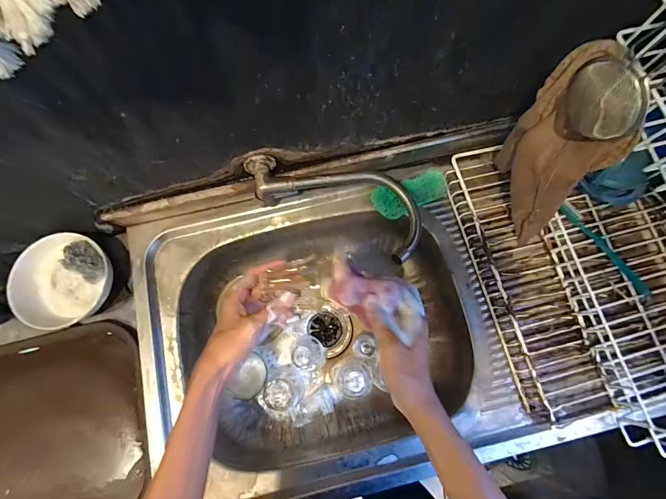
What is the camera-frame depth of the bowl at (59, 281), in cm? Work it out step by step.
Edge pixels: (7, 281), (113, 281)
True size across the view ~ 17.0 cm
Size in pixels = 113 - 7 = 106 px
Focal length ~ 340 px
Depth = focal length * true size / size in pixels = 340 * 17.0 / 106 = 54.5 cm
